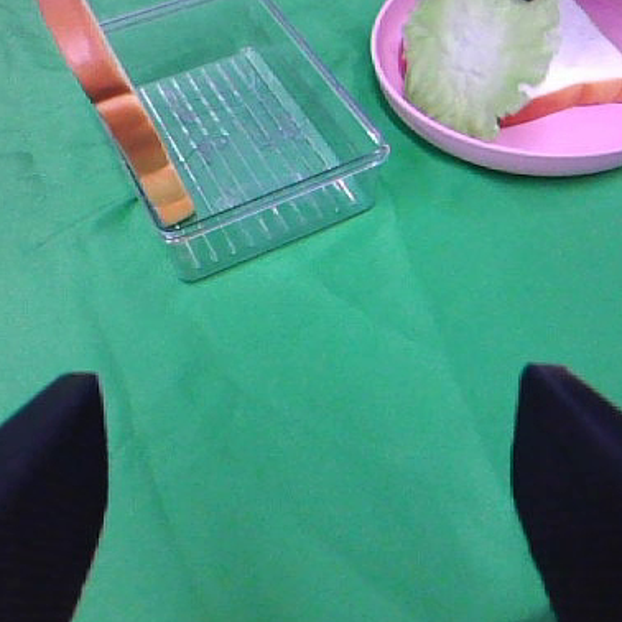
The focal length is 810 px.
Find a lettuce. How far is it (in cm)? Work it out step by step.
Pixel: (479, 43)
Opposite edges: (422, 0), (545, 71)
Span in pixels = √((545 - 422)² + (71 - 0)²) = 142 px
Actual span ≈ 8.5 cm
Distance = focal length · actual span / span in pixels = 810 · 8.5 / 142 = 48.5 cm
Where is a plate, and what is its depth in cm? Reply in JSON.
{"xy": [581, 140], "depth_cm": 49.6}
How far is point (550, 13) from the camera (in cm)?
47.7
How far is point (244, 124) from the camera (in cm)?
52.4
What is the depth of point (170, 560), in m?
0.349
